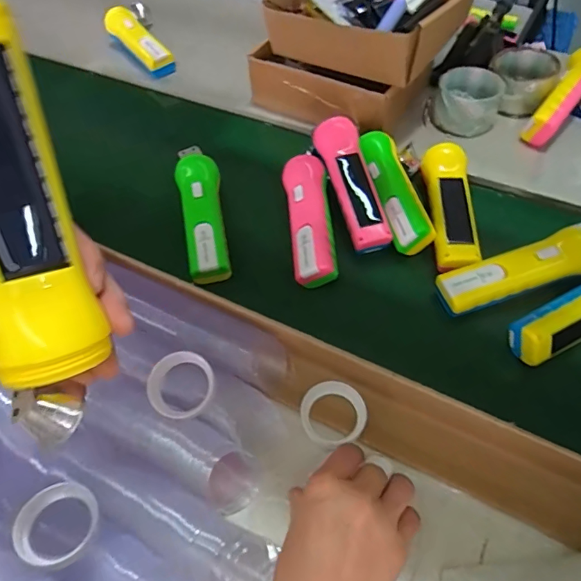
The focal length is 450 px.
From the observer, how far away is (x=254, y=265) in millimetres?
620

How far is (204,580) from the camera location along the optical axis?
322mm

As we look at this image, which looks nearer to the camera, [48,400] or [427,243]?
[48,400]

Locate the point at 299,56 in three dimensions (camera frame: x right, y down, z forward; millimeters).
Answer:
(11, -308, 597)

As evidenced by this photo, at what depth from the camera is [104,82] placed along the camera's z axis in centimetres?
73.8

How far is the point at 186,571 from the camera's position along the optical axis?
0.324 m

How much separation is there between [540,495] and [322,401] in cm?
18.1

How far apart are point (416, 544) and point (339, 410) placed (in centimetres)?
11.3

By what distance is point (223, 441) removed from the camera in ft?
1.219

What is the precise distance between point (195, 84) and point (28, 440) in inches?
22.13

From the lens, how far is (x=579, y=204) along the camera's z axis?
1.755 ft

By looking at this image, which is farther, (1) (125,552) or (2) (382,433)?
(2) (382,433)

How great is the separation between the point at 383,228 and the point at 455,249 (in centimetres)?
7.8

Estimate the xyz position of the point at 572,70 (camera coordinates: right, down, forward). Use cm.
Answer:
(37.4, -29.1, 60.0)

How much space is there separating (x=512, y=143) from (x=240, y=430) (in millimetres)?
509

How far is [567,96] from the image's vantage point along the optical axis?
569 mm

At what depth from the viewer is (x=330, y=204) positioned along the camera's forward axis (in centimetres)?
50.4

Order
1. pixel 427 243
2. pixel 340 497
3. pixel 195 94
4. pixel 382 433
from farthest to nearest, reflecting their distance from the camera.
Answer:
pixel 195 94, pixel 427 243, pixel 382 433, pixel 340 497

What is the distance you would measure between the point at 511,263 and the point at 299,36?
1.259 ft

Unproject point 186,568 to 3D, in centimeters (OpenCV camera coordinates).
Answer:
(-7.4, 19.9, 32.5)

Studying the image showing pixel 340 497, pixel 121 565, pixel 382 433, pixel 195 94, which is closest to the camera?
pixel 340 497

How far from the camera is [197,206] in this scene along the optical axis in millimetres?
509

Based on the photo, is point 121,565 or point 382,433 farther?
point 382,433
